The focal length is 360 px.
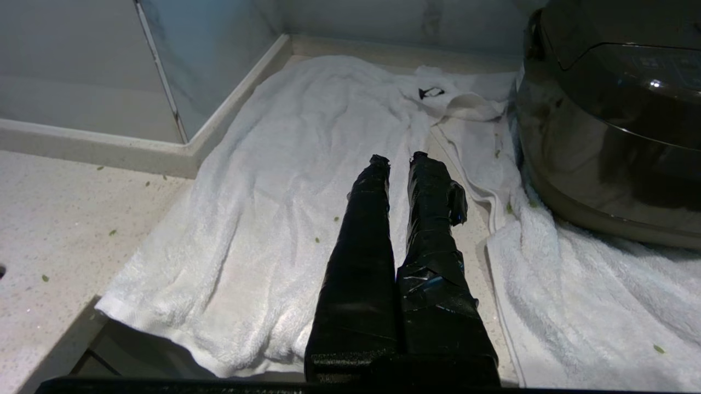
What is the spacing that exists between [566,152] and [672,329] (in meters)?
0.191

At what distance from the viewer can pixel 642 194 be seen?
1.082ft

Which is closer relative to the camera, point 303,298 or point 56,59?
point 303,298

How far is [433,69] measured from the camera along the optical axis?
2.181 ft

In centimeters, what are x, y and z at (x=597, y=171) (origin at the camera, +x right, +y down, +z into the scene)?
(23.6, -3.1, 33.9)

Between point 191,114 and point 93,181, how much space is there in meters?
0.161

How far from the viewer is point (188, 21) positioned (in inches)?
16.61

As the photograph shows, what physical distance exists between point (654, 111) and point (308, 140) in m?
0.400

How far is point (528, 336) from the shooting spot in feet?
1.084

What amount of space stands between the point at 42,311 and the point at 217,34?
38.5 cm

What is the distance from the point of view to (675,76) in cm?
28.6

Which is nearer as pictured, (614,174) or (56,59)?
(614,174)

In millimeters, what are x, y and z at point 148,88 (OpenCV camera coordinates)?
(-228, -131, 408)

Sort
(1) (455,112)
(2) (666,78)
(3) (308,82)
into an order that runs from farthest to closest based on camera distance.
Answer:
(3) (308,82), (1) (455,112), (2) (666,78)

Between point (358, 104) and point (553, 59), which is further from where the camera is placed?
point (358, 104)

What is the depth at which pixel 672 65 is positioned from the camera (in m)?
0.295

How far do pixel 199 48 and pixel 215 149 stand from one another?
128mm

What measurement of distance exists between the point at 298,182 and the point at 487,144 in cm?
28.8

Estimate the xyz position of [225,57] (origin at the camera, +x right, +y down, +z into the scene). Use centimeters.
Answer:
(-18.0, -21.3, 52.4)

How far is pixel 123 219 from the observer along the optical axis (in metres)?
0.433

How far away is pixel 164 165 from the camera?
0.471 metres

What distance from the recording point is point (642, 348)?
32.1cm

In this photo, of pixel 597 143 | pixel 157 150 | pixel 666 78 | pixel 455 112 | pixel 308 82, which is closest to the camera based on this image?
pixel 666 78
